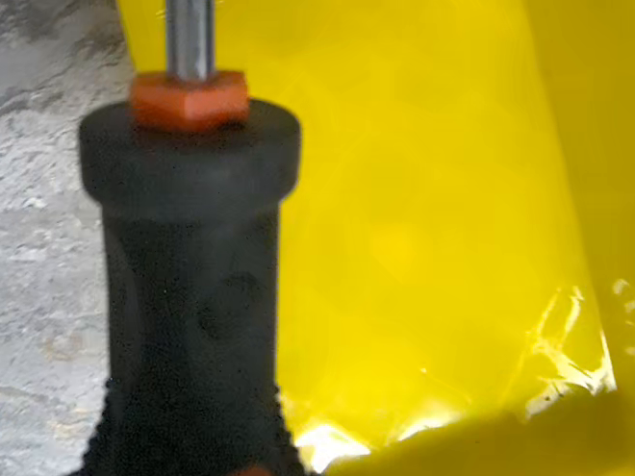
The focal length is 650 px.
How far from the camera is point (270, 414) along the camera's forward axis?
78mm

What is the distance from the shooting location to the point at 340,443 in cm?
27.9

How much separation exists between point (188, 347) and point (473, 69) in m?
0.241

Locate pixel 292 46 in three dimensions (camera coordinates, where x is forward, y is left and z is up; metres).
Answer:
(0.262, 0.011, 0.075)

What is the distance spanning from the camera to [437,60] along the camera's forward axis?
280 millimetres

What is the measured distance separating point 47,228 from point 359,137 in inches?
5.19

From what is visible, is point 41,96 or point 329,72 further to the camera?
point 329,72

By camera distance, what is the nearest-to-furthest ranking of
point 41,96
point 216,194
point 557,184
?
1. point 216,194
2. point 41,96
3. point 557,184

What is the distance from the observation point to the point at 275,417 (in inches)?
3.14

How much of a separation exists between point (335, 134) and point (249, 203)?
206 mm

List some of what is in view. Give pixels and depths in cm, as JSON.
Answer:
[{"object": "screwdriver", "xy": [185, 247], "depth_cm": 6.7}]

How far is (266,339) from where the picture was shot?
7.6 cm

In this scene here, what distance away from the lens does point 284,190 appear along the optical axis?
71 millimetres

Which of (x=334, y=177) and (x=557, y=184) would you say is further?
(x=557, y=184)

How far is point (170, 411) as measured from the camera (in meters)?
0.072

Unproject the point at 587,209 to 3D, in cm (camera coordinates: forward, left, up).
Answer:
(29.2, -10.9, 1.3)

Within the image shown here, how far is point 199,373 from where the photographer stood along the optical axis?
0.071 m
